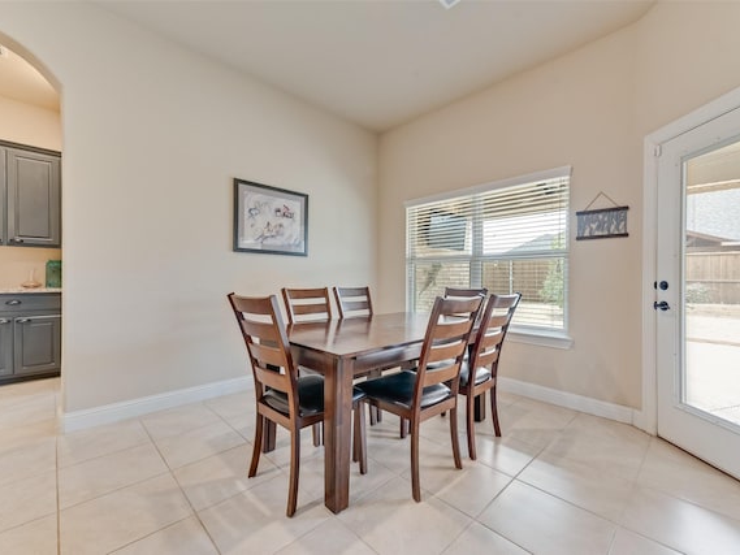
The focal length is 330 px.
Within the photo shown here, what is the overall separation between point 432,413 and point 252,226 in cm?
230

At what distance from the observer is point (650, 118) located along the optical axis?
2.29m

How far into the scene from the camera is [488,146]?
3.23 meters

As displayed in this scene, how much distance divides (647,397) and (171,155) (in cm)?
396

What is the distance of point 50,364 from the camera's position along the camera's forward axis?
10.7ft

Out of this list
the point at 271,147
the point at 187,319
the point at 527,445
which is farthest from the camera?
the point at 271,147

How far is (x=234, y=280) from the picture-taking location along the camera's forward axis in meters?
3.00

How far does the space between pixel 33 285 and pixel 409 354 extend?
4.15 metres

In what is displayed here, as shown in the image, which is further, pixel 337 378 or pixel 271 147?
pixel 271 147

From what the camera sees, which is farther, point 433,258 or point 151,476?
point 433,258

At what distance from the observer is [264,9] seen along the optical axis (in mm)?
2330

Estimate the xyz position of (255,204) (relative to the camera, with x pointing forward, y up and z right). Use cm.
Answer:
(310, 69, -108)

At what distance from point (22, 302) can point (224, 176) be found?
231cm

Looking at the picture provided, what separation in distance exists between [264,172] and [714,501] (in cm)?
373

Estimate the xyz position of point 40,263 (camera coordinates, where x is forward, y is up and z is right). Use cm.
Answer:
(355, 16, -356)

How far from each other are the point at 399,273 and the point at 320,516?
2.91 metres

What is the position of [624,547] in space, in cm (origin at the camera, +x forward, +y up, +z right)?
(130, -105, 99)

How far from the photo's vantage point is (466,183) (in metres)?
3.41

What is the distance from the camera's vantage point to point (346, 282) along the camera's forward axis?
3.93 metres

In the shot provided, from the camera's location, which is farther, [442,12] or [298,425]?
[442,12]

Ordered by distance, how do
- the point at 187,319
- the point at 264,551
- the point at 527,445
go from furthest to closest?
the point at 187,319 → the point at 527,445 → the point at 264,551

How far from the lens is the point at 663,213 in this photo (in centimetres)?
218

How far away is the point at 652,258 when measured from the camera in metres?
2.26
